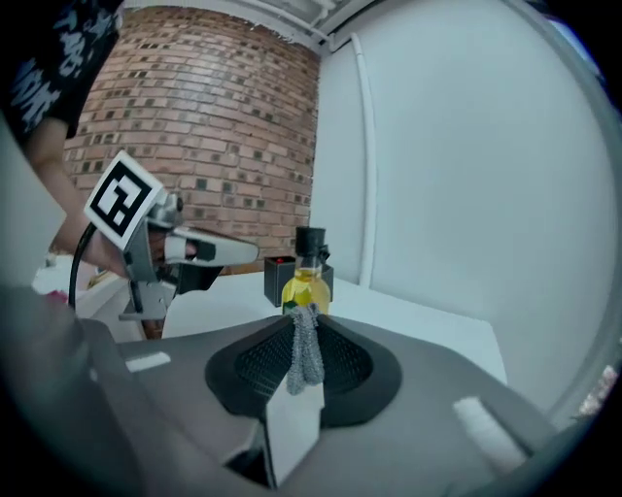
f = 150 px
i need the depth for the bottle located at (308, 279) 0.149 m
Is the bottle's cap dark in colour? Yes, it's black.
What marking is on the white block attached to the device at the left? It has a black-and-white square marker pattern.
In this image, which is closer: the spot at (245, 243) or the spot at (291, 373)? the spot at (291, 373)
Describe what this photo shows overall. A wide-angle view looks past a gripper towards a white table with a bottle of yellow liquid and a dark box on it. On the left, a person's arm reaches towards another gripper device with a marker on it. A brick wall and a plain pale wall stand behind.
